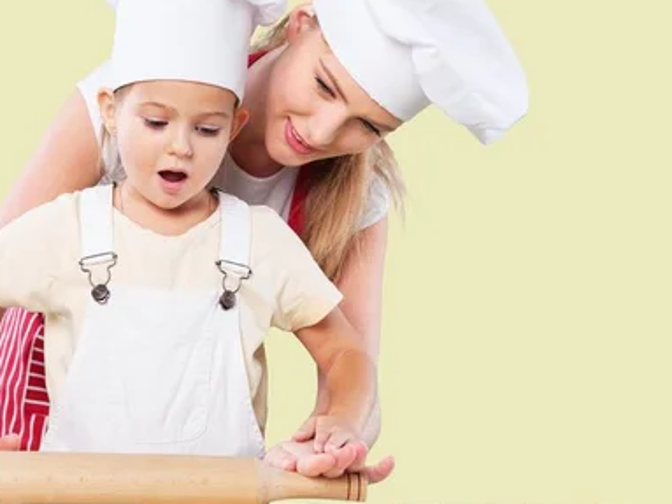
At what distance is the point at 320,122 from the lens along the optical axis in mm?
3202

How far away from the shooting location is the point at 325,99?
3211mm

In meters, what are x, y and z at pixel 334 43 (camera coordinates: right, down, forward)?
(0.00, -0.39, 3.21)

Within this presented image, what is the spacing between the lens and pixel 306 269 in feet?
10.6

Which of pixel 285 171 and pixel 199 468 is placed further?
pixel 285 171

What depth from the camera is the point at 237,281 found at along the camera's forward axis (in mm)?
3156

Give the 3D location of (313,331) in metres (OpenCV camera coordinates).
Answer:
(-0.04, 0.15, 3.31)

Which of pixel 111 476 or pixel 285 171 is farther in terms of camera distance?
pixel 285 171

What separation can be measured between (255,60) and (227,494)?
39.6 inches

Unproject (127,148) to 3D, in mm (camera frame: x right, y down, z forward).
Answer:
(-375, -186, 3067)

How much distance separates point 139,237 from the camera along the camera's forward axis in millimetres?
3138

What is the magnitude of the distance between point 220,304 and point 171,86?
16.3 inches

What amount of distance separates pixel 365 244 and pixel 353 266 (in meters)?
0.05

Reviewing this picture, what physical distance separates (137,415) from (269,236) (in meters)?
0.42

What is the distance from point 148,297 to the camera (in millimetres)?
3120

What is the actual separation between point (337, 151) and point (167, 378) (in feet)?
1.80

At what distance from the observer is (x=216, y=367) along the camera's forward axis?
3144 millimetres

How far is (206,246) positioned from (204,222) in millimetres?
50

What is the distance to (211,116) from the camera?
120 inches

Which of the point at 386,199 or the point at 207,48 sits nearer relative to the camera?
the point at 207,48

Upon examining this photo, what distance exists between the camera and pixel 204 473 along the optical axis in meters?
2.79
